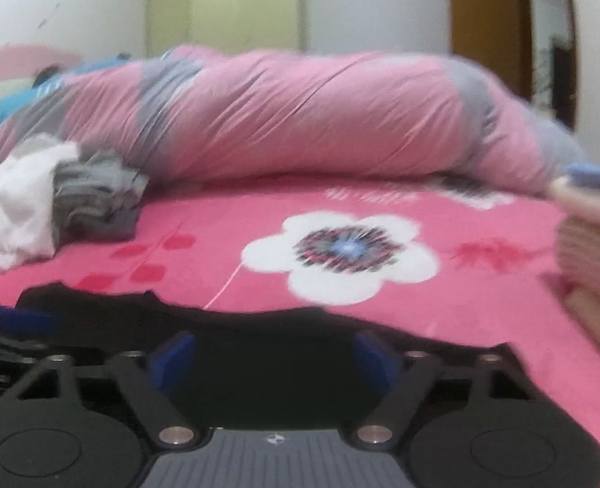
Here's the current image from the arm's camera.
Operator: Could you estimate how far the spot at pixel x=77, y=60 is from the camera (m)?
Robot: Roughly 1.291 m.
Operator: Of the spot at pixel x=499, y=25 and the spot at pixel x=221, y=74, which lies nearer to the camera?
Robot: Going with the spot at pixel x=221, y=74.
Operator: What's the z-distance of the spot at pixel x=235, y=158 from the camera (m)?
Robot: Maybe 0.591 m.
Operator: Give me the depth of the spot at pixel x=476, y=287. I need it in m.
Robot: It's about 0.354 m away.
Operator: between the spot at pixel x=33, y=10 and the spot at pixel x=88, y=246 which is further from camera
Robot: It would be the spot at pixel x=33, y=10.
